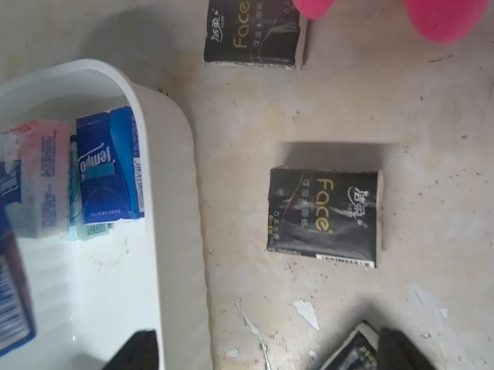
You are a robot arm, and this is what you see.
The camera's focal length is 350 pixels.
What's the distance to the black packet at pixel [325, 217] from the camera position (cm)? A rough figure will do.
18

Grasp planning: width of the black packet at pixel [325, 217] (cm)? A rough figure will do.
6

